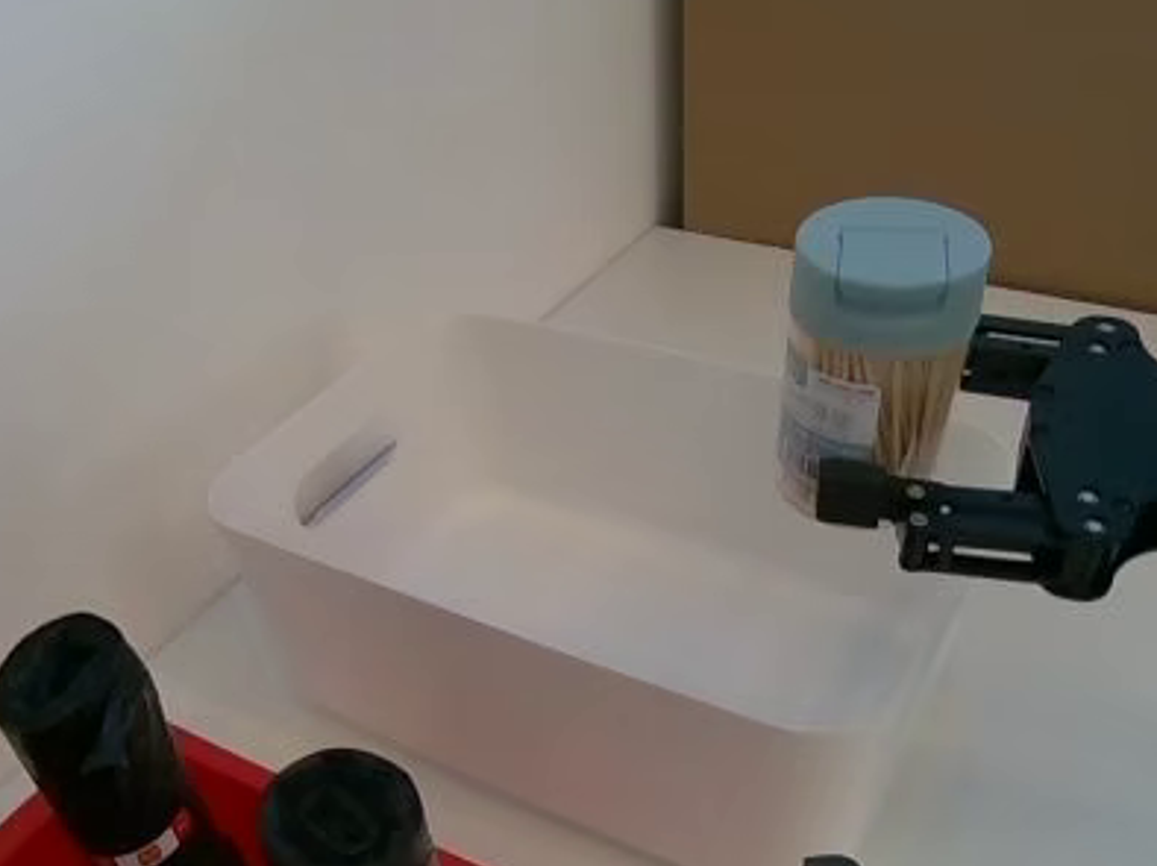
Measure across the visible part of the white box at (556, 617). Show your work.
True span ≈ 21.5 cm
Edges: (487, 781), (670, 354)
Span in the image = √((670 − 487)² + (781 − 354)²) = 465 px
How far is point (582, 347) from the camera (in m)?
0.565
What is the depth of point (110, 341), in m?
0.515
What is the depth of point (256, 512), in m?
0.524
